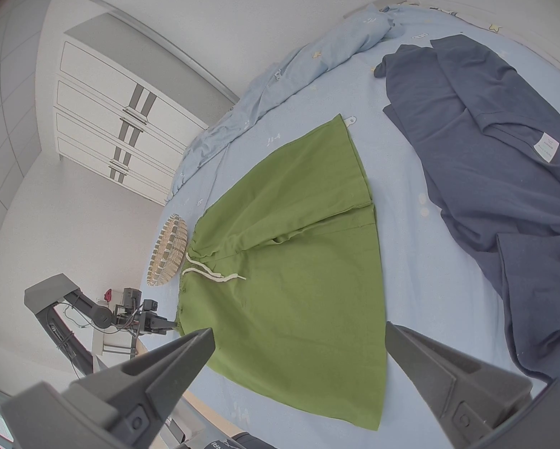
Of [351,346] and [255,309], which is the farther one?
[255,309]

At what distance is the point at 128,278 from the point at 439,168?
146.89 inches

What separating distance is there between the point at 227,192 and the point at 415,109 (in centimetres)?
43.9

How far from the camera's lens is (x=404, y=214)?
0.197 m

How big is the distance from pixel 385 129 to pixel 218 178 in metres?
0.585

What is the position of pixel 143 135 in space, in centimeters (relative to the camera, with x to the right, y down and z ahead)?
(-119.2, -78.4, 134.8)

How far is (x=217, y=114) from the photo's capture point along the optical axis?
1407 mm

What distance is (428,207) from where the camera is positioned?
0.587 ft

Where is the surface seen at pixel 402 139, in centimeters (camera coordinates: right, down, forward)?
(18.6, -13.4, 23.8)

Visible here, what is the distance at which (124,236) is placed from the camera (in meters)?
2.412

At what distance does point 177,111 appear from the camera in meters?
1.190

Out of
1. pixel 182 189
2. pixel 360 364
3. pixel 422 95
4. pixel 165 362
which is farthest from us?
pixel 182 189

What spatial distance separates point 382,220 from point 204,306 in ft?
1.117

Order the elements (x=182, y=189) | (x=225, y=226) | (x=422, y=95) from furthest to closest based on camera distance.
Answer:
(x=182, y=189) → (x=225, y=226) → (x=422, y=95)

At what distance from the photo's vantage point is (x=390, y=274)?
0.181 m

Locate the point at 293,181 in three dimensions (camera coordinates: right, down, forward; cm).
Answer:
(2.4, -8.0, 34.1)

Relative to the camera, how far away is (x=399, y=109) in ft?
0.837

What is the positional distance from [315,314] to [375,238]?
12.1 cm

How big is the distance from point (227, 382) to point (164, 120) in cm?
168.6

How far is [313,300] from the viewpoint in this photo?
0.226 metres

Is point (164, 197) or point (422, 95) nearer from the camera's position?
point (422, 95)

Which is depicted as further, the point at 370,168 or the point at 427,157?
the point at 370,168

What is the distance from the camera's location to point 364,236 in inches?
8.42
